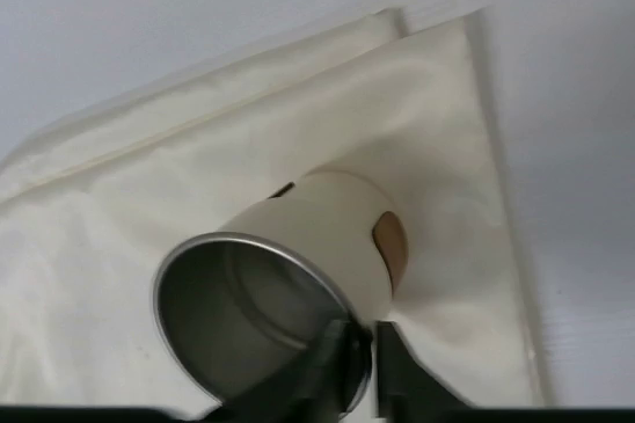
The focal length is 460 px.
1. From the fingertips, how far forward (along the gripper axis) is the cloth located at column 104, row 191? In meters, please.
0.115 meters
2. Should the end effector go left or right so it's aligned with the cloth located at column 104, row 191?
Left
